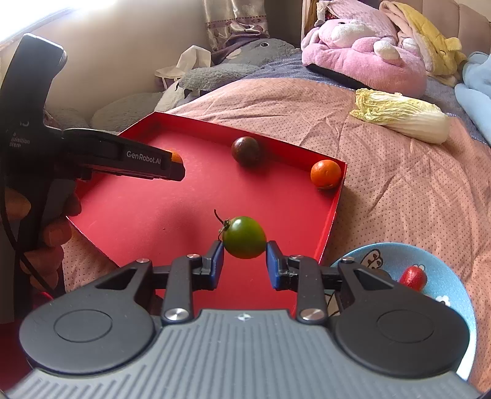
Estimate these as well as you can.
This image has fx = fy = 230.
Ignore everything else; how wide is the dark brown fruit seen at column 246, row 151?
Options: 2.2 centimeters | 3.8 centimeters | 1.3 centimeters | 6.6 centimeters
Answer: 3.8 centimeters
What's farther from the viewpoint: the green tomato seen at column 245, row 237 or the napa cabbage seen at column 402, row 115?
Options: the napa cabbage | the green tomato
Answer: the napa cabbage
which of the red fruit seen at column 413, row 278 and the dark brown fruit seen at column 246, row 151 does the camera see from farther away
Options: the dark brown fruit | the red fruit
Answer: the dark brown fruit
Please report the distance between the lens and the small orange seen at column 325, row 173.
Options: 26.0 centimeters | 56.1 centimeters
Answer: 26.0 centimeters
